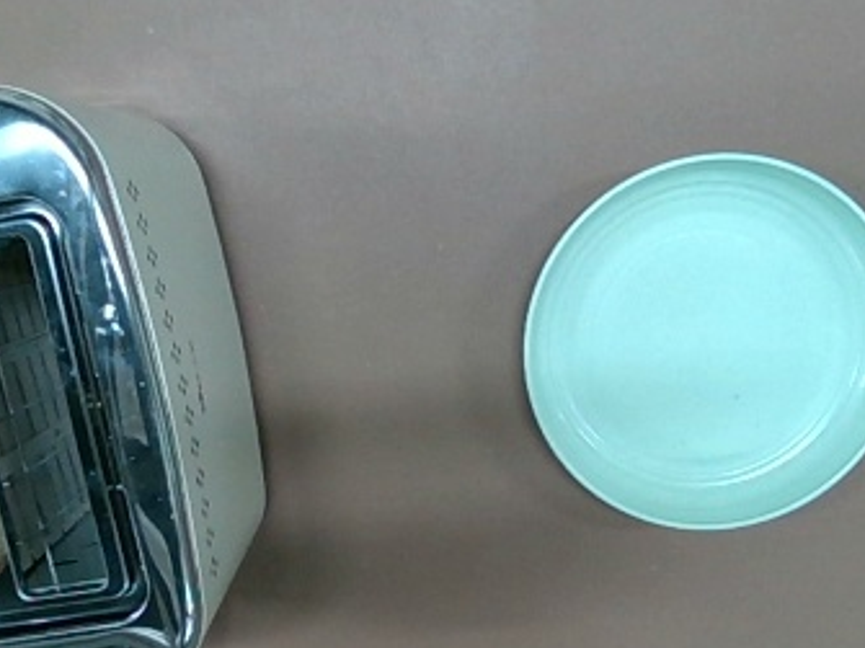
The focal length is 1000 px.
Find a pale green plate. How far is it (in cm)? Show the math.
Position in the image: (719, 321)
Edges: (716, 156), (716, 527)
Apparent span = 527 - 156 = 371 px
True span ≈ 19.7 cm
Distance from the camera = focal length * true span / apparent span = 1000 * 19.7 / 371 = 53.1 cm
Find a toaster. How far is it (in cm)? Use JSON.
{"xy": [34, 236], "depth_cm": 35.9}
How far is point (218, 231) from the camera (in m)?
0.54
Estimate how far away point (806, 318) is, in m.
0.53
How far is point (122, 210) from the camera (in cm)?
36.9
